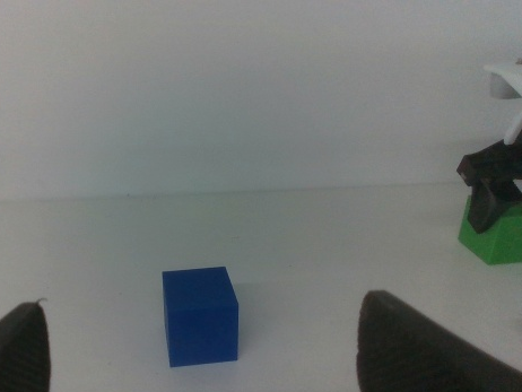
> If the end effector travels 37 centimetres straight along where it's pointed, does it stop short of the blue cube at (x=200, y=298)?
No
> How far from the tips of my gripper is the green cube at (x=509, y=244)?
About 44.3 centimetres
